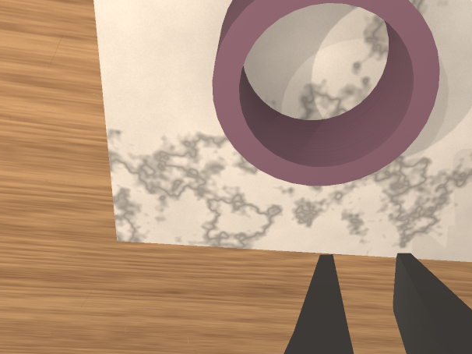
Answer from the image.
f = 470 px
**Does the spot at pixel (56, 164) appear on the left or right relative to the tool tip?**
left

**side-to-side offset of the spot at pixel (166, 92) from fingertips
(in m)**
left: 0.083 m

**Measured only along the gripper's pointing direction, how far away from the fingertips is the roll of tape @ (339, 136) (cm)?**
14.0 cm

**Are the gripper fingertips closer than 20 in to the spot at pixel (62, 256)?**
yes

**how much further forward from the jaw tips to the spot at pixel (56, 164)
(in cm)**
16.0 cm

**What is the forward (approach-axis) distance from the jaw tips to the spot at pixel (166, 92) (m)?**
0.152 m

